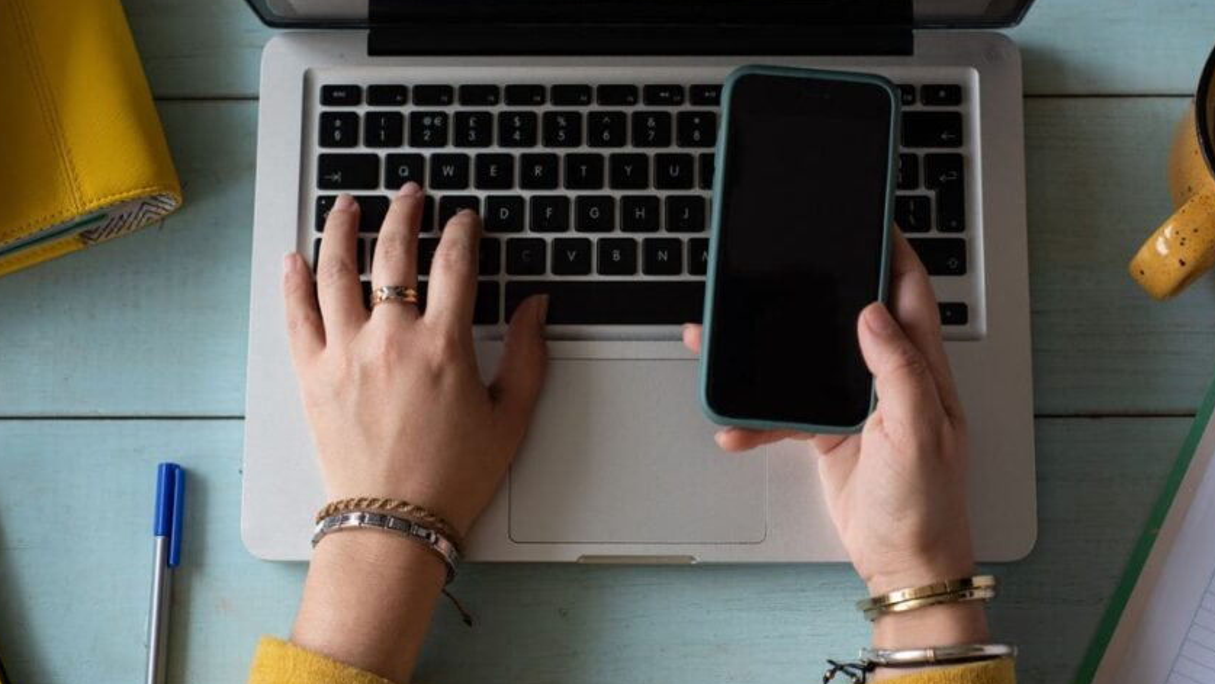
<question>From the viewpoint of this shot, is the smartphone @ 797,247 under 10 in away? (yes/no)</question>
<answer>No</answer>
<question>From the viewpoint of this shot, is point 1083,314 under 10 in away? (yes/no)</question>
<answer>No</answer>
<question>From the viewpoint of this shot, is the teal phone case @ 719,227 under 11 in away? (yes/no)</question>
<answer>No</answer>
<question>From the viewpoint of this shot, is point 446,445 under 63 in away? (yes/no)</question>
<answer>Yes</answer>
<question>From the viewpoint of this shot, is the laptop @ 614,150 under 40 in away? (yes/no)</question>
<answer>Yes</answer>
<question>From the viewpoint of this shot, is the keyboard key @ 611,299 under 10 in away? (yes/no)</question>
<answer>No</answer>
